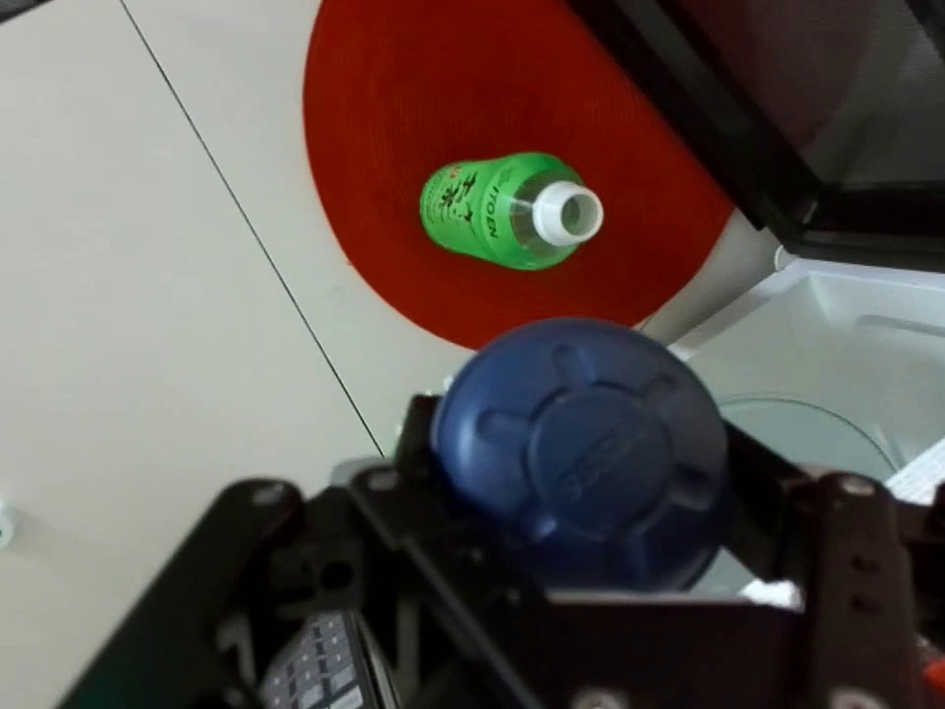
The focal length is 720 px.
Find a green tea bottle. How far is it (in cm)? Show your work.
Location: (510, 210)
Edges: (511, 155), (511, 267)
Size in the image = 267 - 155 = 112 px
True size ~ 6.1 cm
Distance from the camera = focal length * true size / size in the image = 720 * 6.1 / 112 = 39.2 cm
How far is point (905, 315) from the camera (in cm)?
51.5
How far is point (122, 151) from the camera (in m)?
0.48
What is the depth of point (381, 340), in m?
0.55
